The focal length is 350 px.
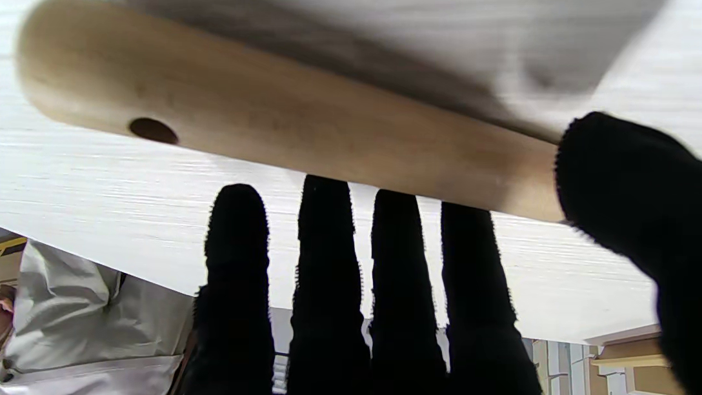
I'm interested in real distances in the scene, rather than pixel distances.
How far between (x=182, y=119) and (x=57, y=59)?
0.023 meters

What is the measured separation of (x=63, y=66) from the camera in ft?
0.203

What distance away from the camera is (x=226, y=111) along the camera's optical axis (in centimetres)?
7.0

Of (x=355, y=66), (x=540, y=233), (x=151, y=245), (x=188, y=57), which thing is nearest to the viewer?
(x=188, y=57)

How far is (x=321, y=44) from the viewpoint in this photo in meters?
0.091

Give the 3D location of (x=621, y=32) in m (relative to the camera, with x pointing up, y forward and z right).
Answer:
(0.038, 0.081, 0.062)

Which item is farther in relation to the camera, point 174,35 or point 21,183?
point 21,183

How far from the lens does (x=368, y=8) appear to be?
0.081 m

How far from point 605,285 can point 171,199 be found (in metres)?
0.304

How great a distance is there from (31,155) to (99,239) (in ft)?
0.520

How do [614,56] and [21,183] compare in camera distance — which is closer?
[614,56]

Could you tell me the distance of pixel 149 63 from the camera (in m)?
0.065

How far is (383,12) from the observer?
8.2 cm

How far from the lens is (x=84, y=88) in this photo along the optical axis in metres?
0.064

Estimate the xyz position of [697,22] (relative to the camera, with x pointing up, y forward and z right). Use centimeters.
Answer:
(3.8, 7.7, 7.6)

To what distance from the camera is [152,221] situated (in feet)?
0.769

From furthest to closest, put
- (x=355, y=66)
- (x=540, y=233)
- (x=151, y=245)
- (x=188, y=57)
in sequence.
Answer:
(x=151, y=245), (x=540, y=233), (x=355, y=66), (x=188, y=57)

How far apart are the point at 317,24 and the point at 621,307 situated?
0.375m

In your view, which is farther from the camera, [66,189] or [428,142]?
[66,189]

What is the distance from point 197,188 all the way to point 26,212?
171mm

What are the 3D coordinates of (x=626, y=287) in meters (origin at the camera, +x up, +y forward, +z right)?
(-0.067, 0.267, 0.204)

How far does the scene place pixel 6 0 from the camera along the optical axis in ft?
0.284
